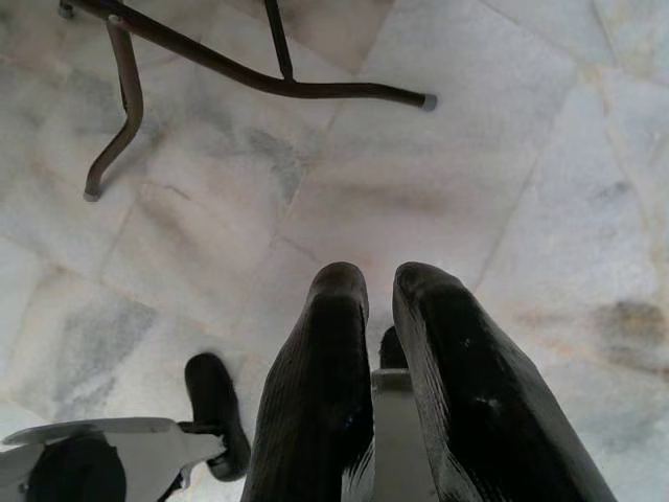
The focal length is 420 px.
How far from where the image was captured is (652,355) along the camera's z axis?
1.922 ft

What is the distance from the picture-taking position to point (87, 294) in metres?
0.750

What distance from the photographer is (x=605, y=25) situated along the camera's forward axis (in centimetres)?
67.8

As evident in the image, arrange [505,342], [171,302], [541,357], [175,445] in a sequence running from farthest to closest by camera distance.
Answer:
[171,302] > [541,357] > [175,445] > [505,342]

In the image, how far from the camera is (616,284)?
607mm

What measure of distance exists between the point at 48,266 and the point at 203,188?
1.095ft

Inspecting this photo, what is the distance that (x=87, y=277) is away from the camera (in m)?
0.756

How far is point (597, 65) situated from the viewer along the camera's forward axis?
0.667m

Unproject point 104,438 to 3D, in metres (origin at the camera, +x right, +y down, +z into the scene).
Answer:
(-0.200, 0.168, 0.363)

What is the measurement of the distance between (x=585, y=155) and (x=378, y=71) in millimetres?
360

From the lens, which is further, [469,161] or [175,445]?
[469,161]

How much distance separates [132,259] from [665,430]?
0.857m

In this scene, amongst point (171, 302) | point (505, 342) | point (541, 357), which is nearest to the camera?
point (505, 342)

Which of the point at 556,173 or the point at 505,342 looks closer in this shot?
the point at 505,342

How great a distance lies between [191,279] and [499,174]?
21.01 inches

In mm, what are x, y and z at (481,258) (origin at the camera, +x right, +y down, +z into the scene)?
(224, 20, 643)

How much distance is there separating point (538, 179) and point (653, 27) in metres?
0.306

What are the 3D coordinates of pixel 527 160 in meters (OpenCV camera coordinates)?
(0.302, -0.133, 0.657)

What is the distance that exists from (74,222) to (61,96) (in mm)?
285

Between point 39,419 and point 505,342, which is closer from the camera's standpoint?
point 505,342

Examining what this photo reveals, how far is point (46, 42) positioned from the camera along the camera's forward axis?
0.904 m

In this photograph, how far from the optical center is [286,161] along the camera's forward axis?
0.723 metres

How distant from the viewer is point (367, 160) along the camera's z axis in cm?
69.8
